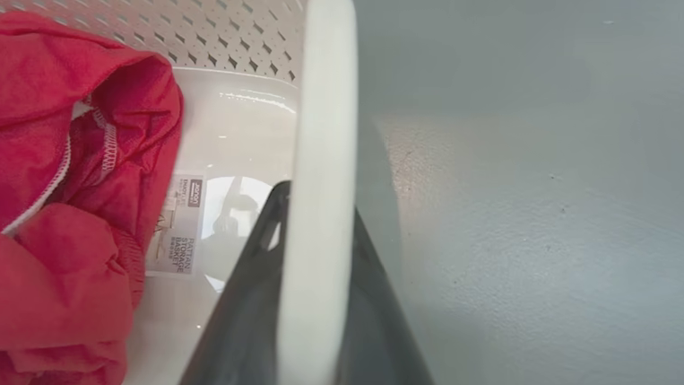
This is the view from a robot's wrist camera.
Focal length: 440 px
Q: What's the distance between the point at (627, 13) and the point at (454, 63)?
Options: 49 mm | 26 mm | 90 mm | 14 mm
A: 90 mm
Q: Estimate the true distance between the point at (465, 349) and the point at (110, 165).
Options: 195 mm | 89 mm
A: 195 mm
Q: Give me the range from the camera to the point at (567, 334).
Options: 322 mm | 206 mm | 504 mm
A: 206 mm
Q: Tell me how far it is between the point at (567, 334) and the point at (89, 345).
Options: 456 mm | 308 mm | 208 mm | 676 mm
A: 208 mm
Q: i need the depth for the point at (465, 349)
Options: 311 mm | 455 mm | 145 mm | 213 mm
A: 213 mm
